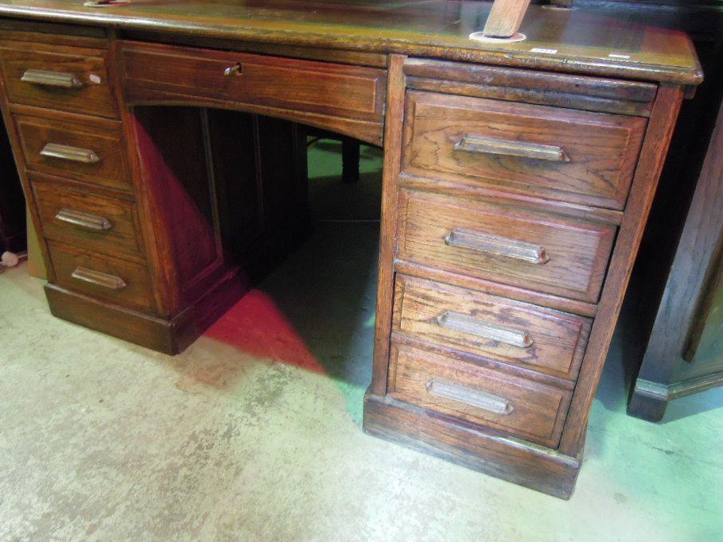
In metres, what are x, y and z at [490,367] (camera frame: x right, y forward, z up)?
(0.25, 1.12, -0.19)

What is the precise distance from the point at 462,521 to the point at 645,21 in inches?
44.8

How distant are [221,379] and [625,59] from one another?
113 centimetres

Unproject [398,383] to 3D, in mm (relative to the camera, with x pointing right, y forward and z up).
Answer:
(81, 1226, -244)

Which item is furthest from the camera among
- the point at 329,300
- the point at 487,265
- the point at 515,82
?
the point at 329,300

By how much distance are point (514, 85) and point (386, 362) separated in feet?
2.03

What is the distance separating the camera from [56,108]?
4.18ft

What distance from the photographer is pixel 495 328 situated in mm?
1069

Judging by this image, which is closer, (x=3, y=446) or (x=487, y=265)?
(x=487, y=265)

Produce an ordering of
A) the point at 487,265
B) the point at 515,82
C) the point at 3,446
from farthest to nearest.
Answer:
the point at 3,446 > the point at 487,265 > the point at 515,82

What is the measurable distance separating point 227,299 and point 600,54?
123 centimetres

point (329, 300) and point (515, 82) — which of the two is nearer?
point (515, 82)

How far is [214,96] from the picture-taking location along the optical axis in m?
1.08

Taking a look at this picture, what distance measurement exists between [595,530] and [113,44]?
1.36m

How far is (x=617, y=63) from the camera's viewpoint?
0.80 meters

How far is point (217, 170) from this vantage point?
1.52 m

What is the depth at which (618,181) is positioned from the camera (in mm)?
874

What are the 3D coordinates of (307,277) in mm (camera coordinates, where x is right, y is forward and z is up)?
(-186, 1924, -23)

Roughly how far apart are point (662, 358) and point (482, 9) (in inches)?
36.1

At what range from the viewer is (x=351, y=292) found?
1.84 m

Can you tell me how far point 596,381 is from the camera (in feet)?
3.45

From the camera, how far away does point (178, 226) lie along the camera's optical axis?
1.43m

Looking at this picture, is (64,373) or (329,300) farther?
(329,300)
